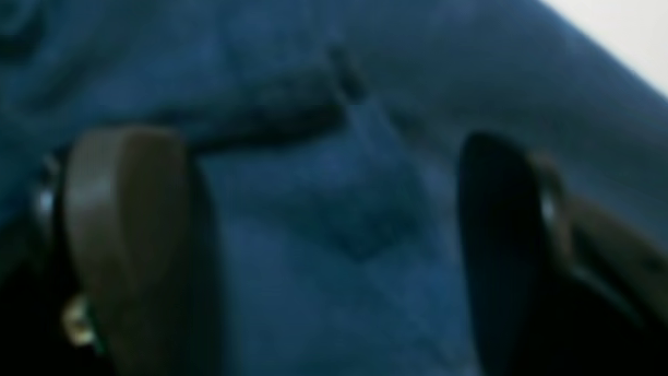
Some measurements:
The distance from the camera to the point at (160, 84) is 11.6cm.
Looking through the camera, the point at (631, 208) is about 13.6cm away.
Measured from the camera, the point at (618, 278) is 7.2cm away.
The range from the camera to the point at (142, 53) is 11.7cm.
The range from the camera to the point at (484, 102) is 13.0cm.
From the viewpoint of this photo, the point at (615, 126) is 13.4cm away.
